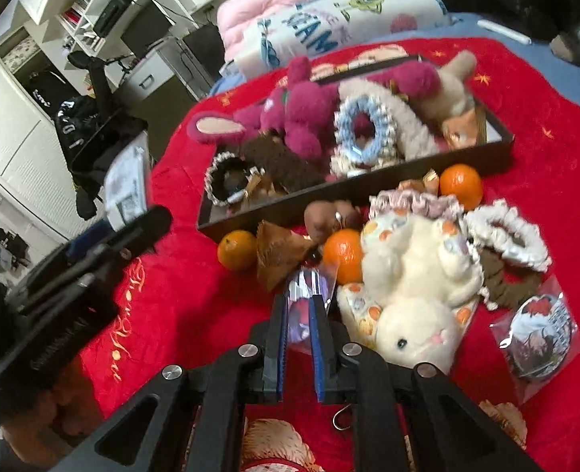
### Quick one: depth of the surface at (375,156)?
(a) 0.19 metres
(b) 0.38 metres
(a)

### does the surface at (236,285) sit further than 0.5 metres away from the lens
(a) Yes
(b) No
(b)

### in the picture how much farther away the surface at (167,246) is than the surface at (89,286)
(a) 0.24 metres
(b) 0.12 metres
(a)

